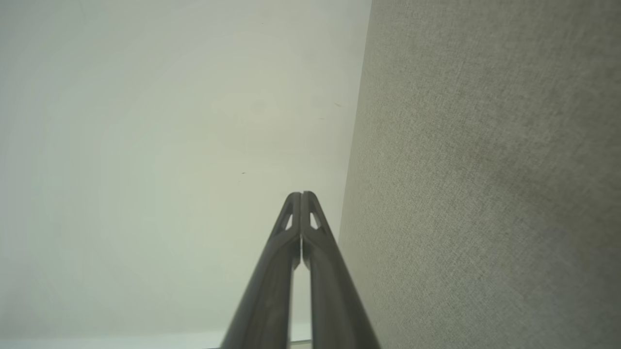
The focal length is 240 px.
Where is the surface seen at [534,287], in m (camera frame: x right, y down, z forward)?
(0.112, 0.048, 0.115)

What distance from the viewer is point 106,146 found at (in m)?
0.438

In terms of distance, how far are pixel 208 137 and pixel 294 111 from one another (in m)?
0.178

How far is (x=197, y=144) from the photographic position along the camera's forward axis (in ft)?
1.539

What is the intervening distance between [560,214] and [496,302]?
2.52 inches

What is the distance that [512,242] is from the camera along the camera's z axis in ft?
0.414

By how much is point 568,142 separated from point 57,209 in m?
0.741

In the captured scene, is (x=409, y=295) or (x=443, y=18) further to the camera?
(x=409, y=295)

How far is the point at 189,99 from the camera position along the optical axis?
0.441m

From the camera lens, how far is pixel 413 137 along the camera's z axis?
0.728 ft

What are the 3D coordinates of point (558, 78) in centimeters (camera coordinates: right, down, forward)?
(11.2, -5.2, 10.3)

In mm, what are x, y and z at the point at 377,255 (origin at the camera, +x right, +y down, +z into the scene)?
(85, 81, 305)

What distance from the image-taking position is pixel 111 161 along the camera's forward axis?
0.452 m

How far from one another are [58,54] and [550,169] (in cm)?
61.5

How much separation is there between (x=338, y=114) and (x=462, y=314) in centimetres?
43.1

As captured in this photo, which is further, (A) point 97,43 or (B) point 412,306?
(A) point 97,43

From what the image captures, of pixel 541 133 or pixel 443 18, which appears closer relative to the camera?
pixel 541 133

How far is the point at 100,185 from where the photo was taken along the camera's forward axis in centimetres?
46.9

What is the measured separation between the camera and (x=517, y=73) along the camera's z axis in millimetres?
121

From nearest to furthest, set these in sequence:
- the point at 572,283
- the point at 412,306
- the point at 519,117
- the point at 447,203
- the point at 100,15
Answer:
the point at 572,283 → the point at 519,117 → the point at 447,203 → the point at 412,306 → the point at 100,15

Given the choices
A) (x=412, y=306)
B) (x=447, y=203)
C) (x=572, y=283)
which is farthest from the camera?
(x=412, y=306)

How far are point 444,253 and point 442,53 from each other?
15.4 centimetres

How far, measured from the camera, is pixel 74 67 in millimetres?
373
